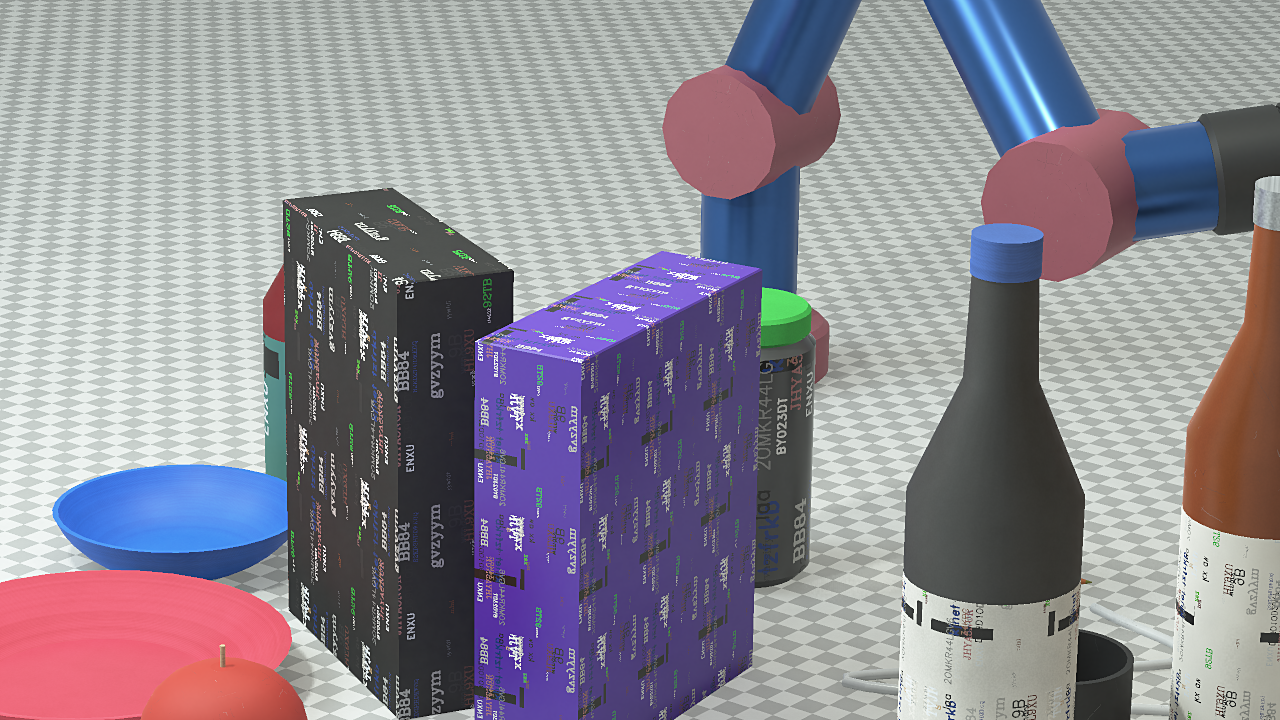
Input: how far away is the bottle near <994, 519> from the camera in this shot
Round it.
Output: 5ft
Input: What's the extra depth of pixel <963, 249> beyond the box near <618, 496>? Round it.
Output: 3ft
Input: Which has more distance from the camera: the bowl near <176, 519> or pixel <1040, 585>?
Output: The bowl near <176, 519>
